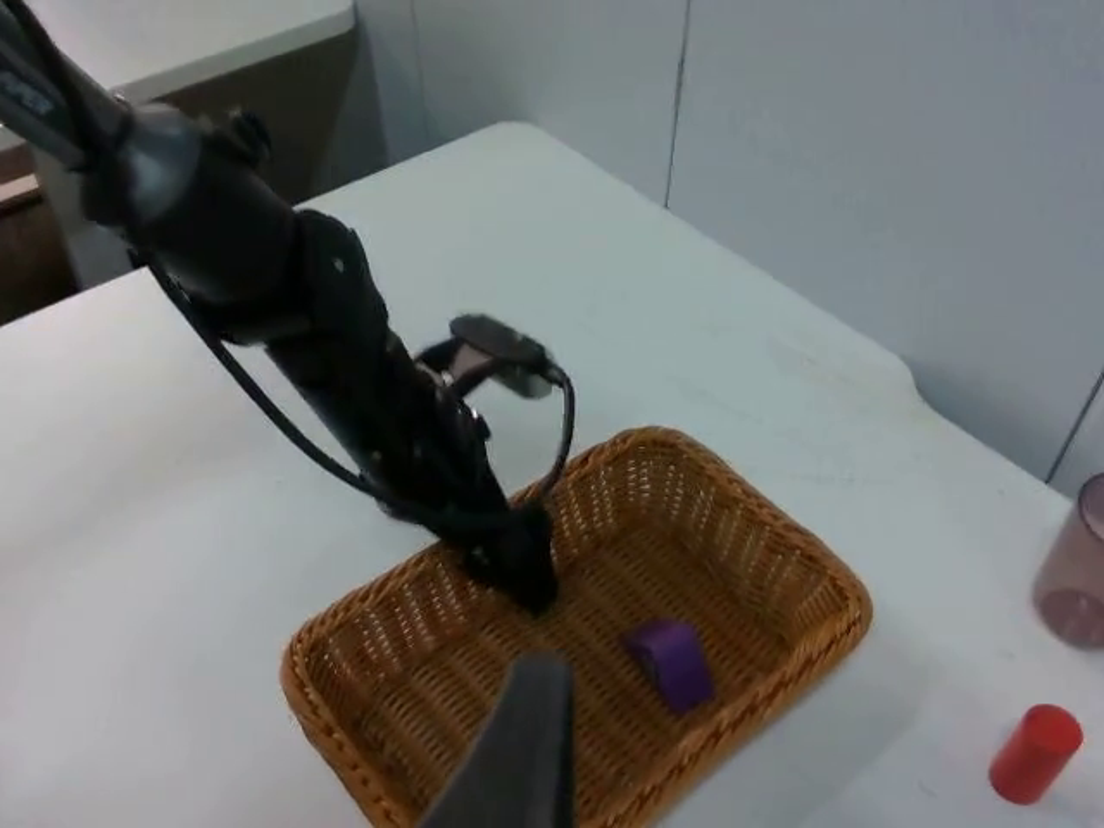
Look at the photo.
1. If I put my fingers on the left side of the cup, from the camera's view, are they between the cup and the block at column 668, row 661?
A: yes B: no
A
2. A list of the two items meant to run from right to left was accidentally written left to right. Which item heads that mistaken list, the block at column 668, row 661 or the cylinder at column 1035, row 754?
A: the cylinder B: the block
B
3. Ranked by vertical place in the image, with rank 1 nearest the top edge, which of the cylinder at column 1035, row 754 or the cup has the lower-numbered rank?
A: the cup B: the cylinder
A
